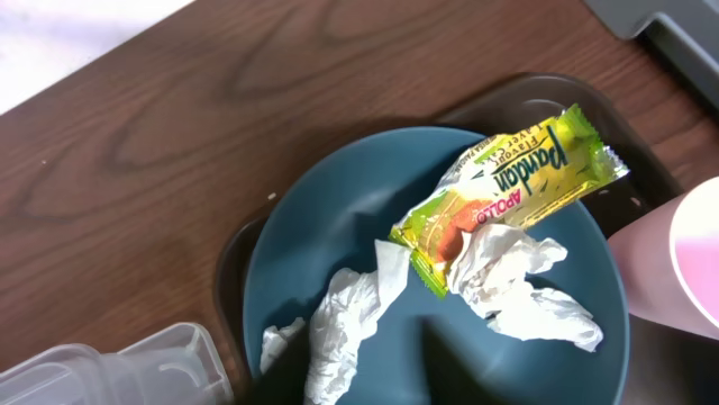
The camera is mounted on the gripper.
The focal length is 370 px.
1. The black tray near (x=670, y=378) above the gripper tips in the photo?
No.
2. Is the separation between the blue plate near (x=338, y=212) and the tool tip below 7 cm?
No.
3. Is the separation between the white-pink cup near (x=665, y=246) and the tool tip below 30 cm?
Yes.
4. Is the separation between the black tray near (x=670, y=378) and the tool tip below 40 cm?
Yes.
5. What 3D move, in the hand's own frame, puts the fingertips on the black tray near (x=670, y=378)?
18.5 cm to the right, 11.7 cm down, 7.8 cm forward.
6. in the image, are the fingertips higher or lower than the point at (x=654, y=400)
Higher.
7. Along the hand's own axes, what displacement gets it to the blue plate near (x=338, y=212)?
1.6 cm to the left, 4.2 cm down, 14.9 cm forward.
